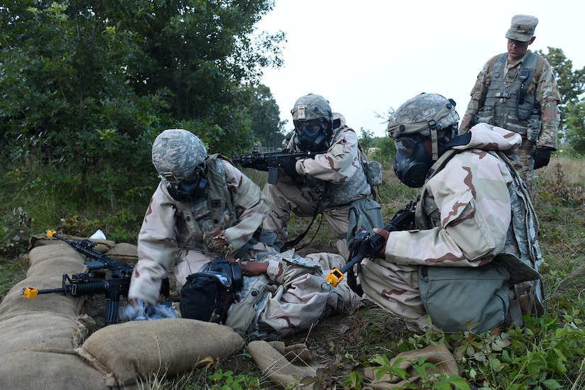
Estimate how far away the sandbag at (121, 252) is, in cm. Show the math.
Opposite edges: (104, 253), (136, 261)
Physical span: about 31.2 cm
Apparent span = sqrt((136 - 104)^2 + (261 - 253)^2) = 33 px
Focal length: about 470 px
Distance from the camera = focal length * physical span / apparent span = 470 * 31.2 / 33 = 444.4 cm
